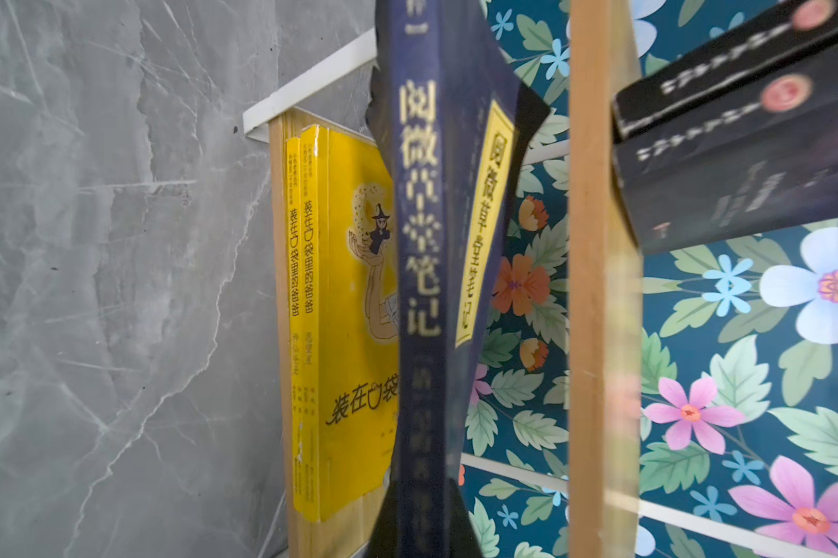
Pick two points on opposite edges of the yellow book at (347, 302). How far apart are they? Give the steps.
Real span ≈ 20.8 cm
Edges: (343, 505), (351, 135)
Apparent span = √((351 - 343)² + (505 - 135)²) = 370 px
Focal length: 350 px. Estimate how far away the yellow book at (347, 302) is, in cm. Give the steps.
Distance from the camera = focal length · real span / apparent span = 350 · 20.8 / 370 = 19.7 cm
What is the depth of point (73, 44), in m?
0.158
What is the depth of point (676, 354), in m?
0.349
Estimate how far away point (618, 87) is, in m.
0.114
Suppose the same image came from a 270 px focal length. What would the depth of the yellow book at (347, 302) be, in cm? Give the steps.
Distance from the camera = focal length · real span / apparent span = 270 · 20.8 / 370 = 15.2 cm
